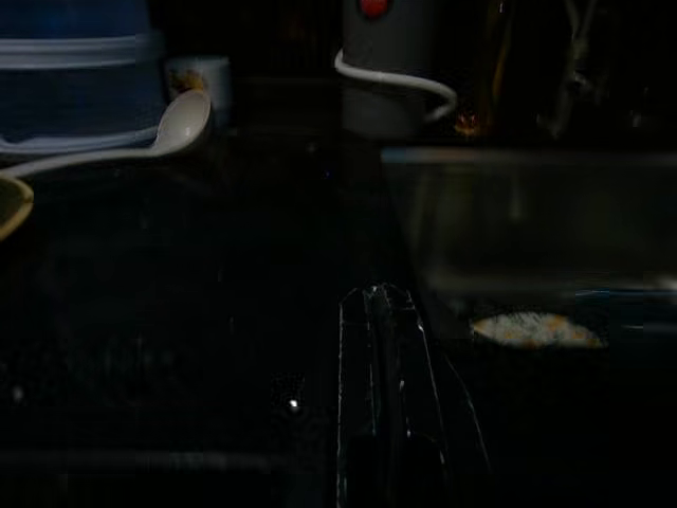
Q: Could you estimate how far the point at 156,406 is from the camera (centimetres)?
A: 18.7cm
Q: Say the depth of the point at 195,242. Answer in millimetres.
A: 314mm
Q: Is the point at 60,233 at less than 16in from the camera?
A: Yes
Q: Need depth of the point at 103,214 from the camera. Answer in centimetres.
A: 35.1cm
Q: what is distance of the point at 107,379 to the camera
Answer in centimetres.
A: 20.0cm
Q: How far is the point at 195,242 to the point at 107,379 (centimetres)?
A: 13.2cm
